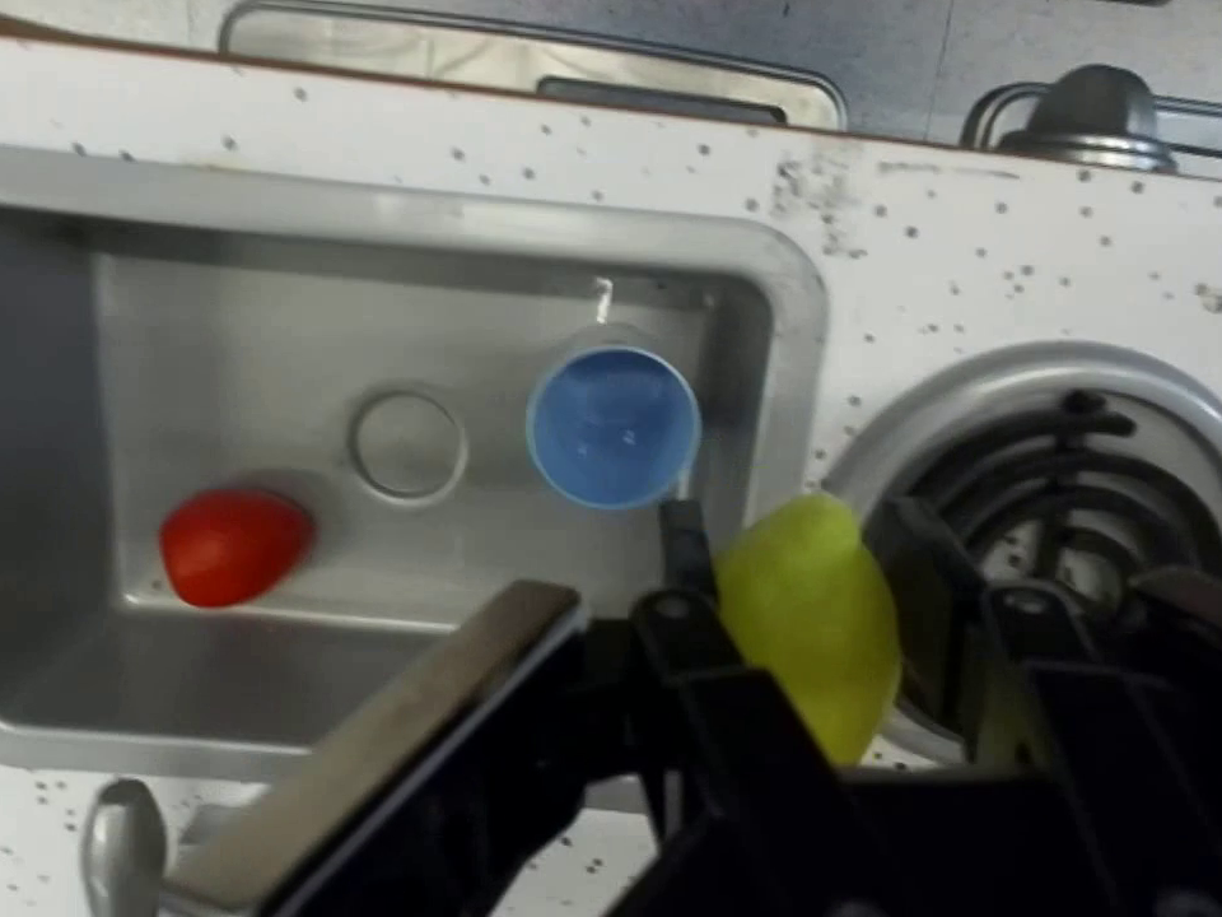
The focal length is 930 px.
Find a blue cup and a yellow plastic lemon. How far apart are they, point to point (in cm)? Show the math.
Blue cup: at (615, 428), depth: about 26.7 cm
Yellow plastic lemon: at (815, 624), depth: about 14.4 cm
Difference across the image: about 4.9 cm
Depth difference = 26.7 - 14.4 = 12.3 cm
Total distance = sqrt(difference across the image^2 + depth difference^2) = sqrt(4.9^2 + 12.3^2) = 13.2 cm
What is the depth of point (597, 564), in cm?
33.7
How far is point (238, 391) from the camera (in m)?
0.319
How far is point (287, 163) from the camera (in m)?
0.241
